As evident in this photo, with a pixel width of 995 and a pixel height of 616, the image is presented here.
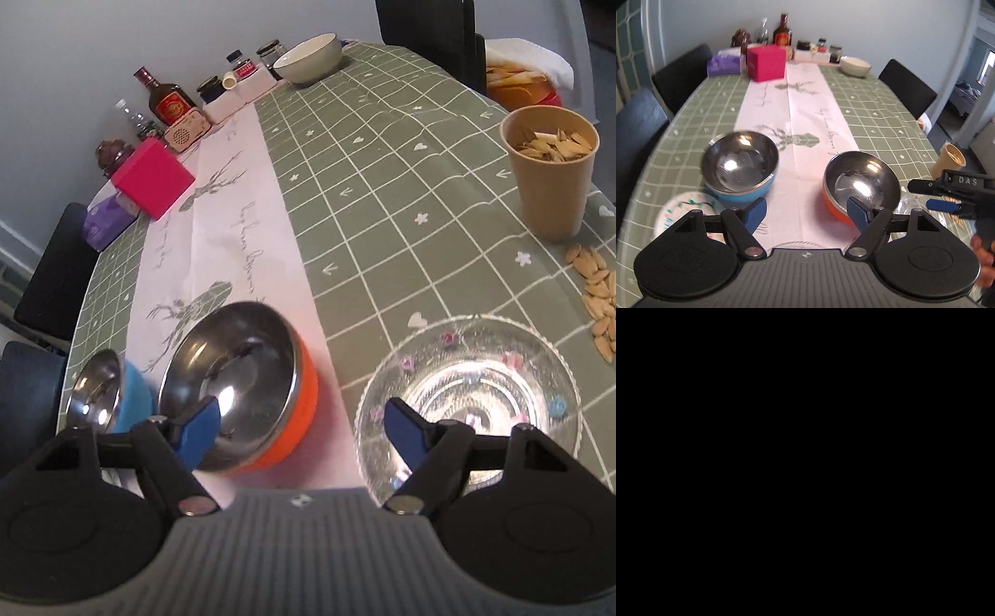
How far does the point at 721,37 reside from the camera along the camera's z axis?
71.8 cm

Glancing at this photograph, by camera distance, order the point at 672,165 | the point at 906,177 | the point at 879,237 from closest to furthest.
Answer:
1. the point at 879,237
2. the point at 672,165
3. the point at 906,177

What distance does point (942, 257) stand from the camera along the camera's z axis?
0.04 m

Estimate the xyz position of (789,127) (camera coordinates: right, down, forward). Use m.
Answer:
(-0.043, -0.080, 0.435)

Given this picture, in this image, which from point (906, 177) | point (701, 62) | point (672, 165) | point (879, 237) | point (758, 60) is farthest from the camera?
point (701, 62)

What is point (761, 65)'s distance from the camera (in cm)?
54.9

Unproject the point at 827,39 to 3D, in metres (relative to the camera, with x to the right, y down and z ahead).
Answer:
(0.118, -0.655, 0.801)

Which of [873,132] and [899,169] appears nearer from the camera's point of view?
[899,169]

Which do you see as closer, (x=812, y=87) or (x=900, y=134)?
(x=900, y=134)

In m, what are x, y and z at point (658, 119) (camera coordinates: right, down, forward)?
(-0.431, -0.118, 0.374)

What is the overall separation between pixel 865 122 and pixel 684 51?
1.06m

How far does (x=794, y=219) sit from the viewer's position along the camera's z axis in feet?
0.91

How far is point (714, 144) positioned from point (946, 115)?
11.664ft

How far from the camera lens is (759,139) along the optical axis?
11.75 inches

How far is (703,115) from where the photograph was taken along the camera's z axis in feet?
1.42

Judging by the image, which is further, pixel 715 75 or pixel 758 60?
pixel 715 75

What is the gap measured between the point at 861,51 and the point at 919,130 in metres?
0.64

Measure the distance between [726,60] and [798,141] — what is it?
1.629 feet

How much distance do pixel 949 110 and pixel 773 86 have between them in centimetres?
358.9

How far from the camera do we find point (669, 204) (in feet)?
0.79

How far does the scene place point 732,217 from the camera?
0.09m

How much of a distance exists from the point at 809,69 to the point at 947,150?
659 mm

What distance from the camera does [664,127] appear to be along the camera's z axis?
396mm
